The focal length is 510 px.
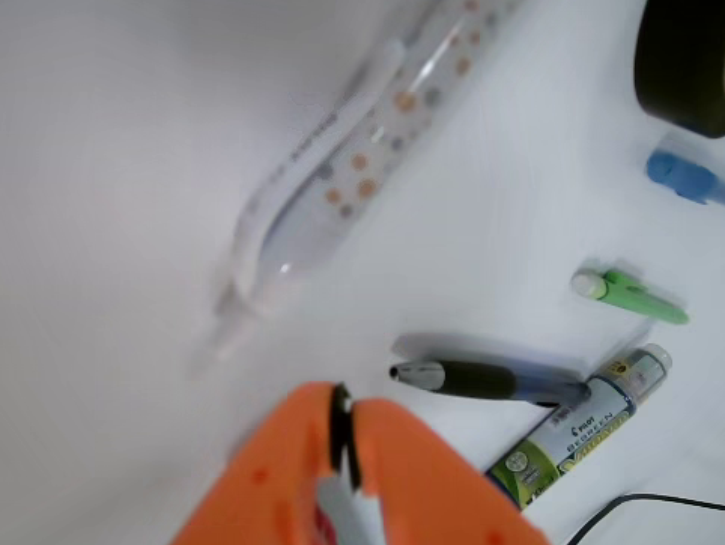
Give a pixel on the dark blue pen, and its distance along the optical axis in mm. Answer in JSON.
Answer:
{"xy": [480, 377], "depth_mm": 140}

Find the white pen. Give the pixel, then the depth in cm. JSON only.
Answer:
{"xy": [400, 109], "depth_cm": 7.4}

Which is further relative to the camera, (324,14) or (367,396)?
(367,396)

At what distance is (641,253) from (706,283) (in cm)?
10.2

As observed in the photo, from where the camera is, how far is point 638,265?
186mm

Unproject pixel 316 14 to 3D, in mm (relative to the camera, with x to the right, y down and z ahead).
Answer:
(-6, -34, 68)

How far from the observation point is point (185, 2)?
6.0cm

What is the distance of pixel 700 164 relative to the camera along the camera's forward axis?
0.544 ft

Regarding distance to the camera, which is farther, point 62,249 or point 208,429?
point 208,429

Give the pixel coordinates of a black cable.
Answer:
[715,506]

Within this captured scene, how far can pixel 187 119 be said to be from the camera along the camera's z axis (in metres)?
0.067

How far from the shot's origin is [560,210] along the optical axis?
0.431 feet

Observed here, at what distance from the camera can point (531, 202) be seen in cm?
12.2

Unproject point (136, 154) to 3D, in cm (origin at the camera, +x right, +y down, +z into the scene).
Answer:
(-2.8, -1.5, 6.6)

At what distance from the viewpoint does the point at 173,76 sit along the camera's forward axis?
6.3cm

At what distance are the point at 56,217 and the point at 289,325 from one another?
0.144 ft

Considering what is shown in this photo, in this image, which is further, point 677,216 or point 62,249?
point 677,216

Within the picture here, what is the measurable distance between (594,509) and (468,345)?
39.3 cm

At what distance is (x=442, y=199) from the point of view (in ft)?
0.338

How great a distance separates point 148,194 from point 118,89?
0.046ft
